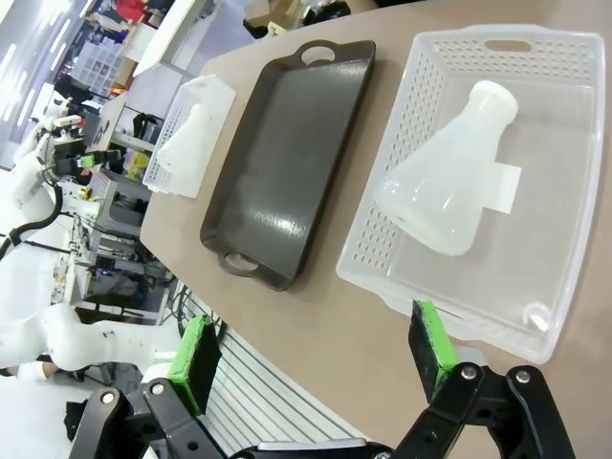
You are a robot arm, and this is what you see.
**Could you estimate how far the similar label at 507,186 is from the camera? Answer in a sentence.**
Looking through the camera, the similar label at 507,186 is about 0.31 metres away.

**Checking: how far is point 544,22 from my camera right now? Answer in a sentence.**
Relative to the camera, point 544,22 sits at a depth of 0.29 metres.

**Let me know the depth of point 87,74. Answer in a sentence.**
The z-distance from the camera to point 87,74 is 4.61 metres.

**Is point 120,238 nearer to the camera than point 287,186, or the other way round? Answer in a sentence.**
Point 287,186 and point 120,238 differ in depth, and the closer of them is point 287,186.

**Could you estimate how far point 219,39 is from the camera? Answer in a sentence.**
The distance from the camera to point 219,39 is 3.37 metres.

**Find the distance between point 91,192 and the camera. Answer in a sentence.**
Point 91,192 has a depth from the camera of 2.55 metres.

